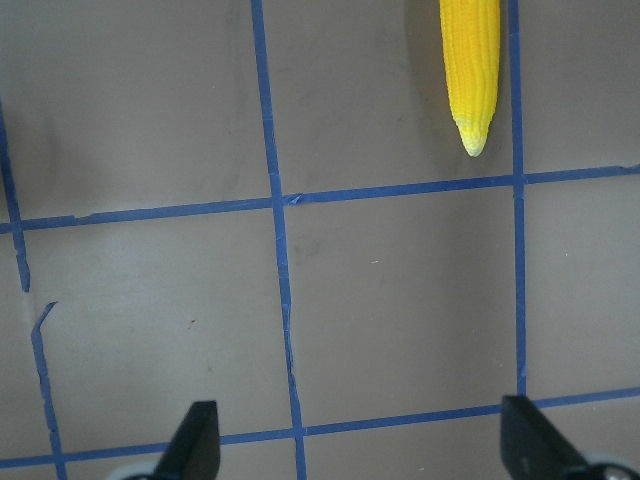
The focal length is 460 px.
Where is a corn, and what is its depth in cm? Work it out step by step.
Location: (470, 22)
Endpoints: (446, 78), (497, 78)
Size in pixels = 497 - 446 = 51 px
True size ≈ 4.3 cm
Distance = focal length · true size / size in pixels = 460 · 4.3 / 51 = 38.8 cm
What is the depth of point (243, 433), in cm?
48.2
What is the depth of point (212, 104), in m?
0.427
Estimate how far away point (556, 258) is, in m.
0.471
